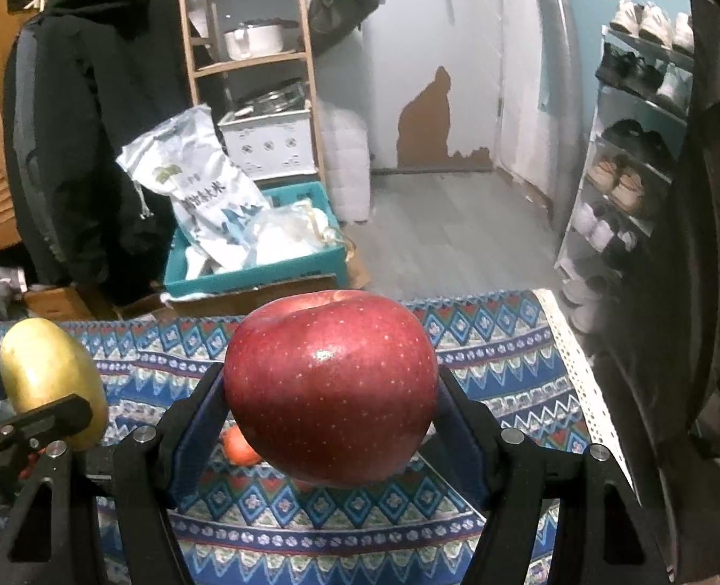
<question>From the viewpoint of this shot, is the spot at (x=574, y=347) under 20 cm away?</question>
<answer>No</answer>
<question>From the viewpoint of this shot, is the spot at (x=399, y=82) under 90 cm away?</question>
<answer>No</answer>
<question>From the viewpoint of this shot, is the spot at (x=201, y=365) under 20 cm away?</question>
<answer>No</answer>
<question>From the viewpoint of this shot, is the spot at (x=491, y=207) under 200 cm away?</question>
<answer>Yes</answer>
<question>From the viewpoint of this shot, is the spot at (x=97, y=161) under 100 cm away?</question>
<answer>Yes</answer>
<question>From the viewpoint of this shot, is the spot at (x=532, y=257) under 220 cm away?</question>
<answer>Yes</answer>
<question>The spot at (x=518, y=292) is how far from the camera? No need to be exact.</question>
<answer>It's 44 cm away.</answer>
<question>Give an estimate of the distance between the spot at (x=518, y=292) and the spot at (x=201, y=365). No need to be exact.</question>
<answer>Roughly 45 cm.</answer>
